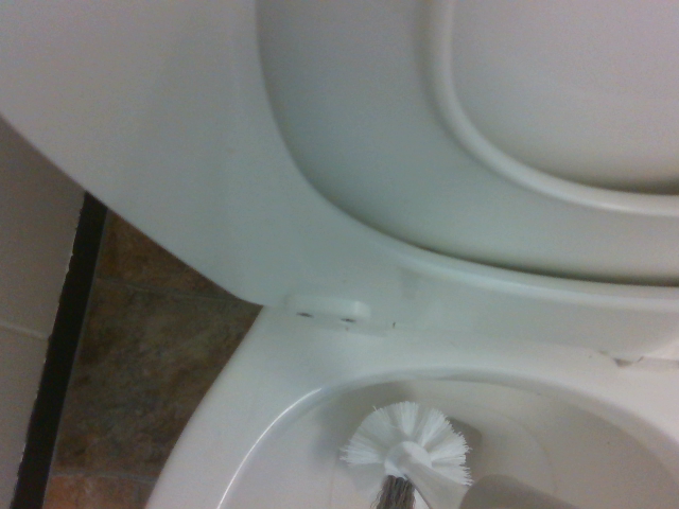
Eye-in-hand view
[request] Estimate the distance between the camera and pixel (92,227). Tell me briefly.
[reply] 56.5 centimeters, roughly.
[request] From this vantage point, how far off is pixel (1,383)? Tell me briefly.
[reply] Maybe 46.2 centimeters.
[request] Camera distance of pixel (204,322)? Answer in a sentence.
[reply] The depth is 58.7 centimeters.
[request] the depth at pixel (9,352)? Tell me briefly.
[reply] About 46.7 centimeters.
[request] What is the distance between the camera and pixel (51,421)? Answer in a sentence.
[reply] It's about 52.3 centimeters away.
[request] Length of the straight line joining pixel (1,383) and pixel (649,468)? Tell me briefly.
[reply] About 42.5 centimeters apart.
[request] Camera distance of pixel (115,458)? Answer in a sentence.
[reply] The camera is 56.2 centimeters from pixel (115,458).
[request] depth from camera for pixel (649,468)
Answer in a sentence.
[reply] Pixel (649,468) sits about 35.7 centimeters away.
